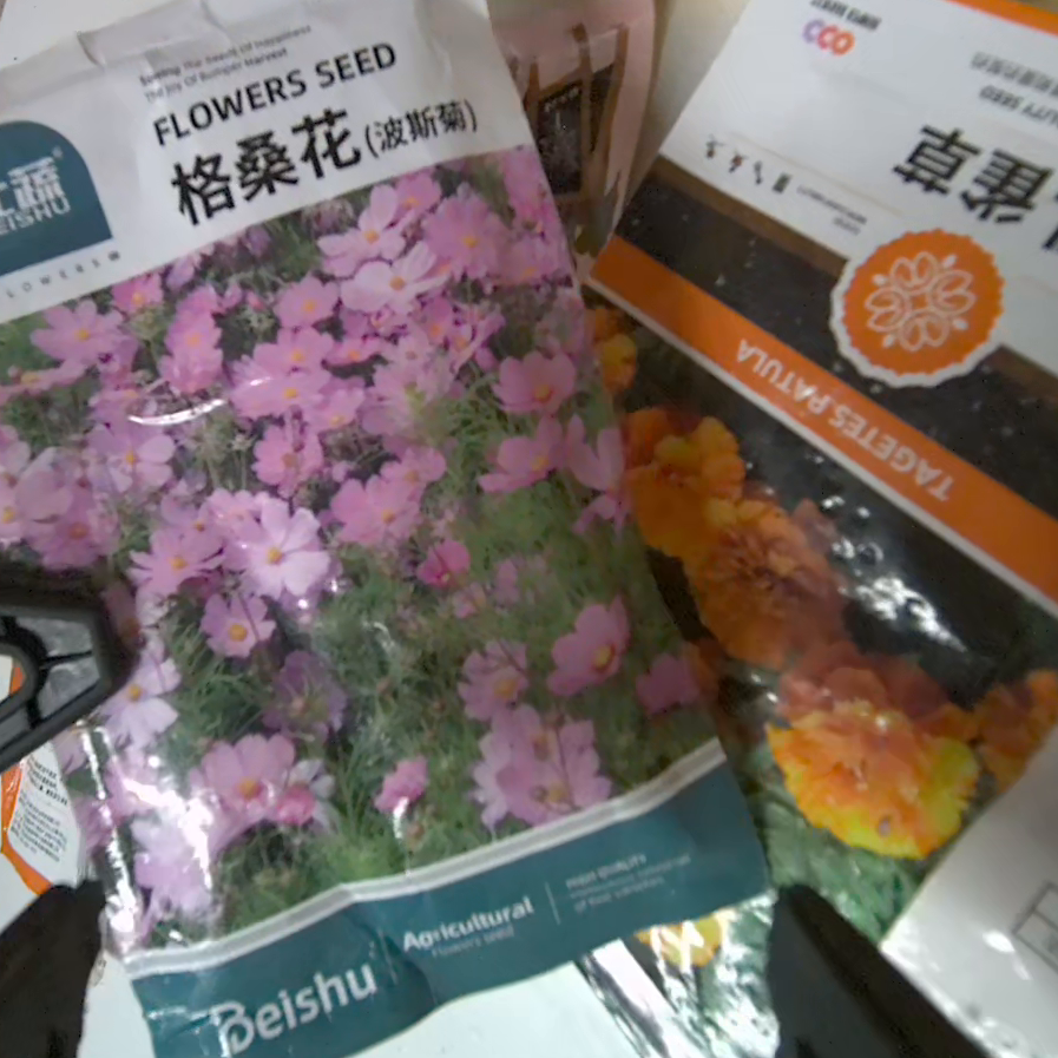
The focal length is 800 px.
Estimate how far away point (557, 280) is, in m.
0.139
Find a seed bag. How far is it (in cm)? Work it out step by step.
Pixel: (223, 245)
Edges: (145, 16), (474, 990)
Size in the image = sqrt((474 - 145)^2 + (990 - 16)^2) = 1028 px
Actual size: about 16.7 cm
Depth = focal length * actual size / size in the image = 800 * 16.7 / 1028 = 13.0 cm
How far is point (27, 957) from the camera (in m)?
0.086
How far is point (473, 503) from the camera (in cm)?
13.4
